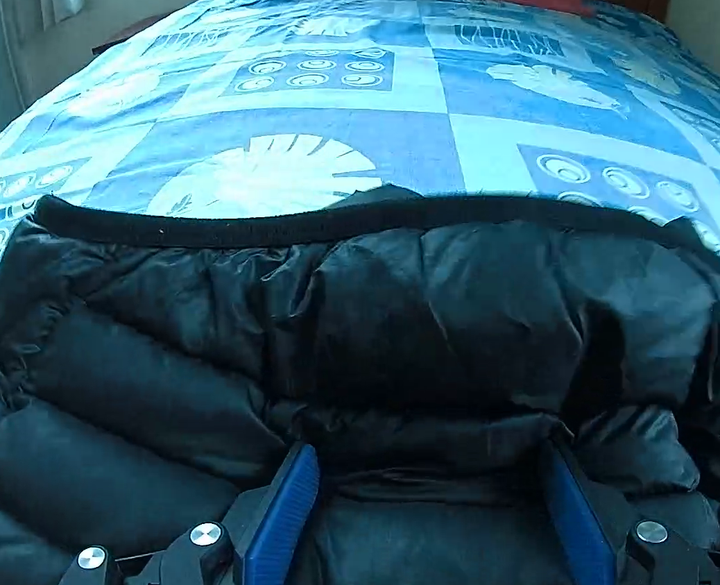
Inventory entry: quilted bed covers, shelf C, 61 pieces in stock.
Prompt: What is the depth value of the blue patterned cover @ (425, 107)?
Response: The distance from the camera to the blue patterned cover @ (425, 107) is 0.316m.

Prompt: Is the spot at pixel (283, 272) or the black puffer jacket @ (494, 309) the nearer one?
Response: Of the spot at pixel (283, 272) and the black puffer jacket @ (494, 309), the lower depth value goes to the black puffer jacket @ (494, 309).

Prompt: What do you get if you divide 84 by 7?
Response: 12

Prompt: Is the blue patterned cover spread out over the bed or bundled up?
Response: The cover is spread out over the bed.

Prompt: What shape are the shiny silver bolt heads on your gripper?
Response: Round, like discs

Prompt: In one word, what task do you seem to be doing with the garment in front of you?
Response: Folding

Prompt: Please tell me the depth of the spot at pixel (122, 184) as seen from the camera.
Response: The distance from the camera to the spot at pixel (122, 184) comes out to 0.249m.

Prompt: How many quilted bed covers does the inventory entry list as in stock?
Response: 61 pieces

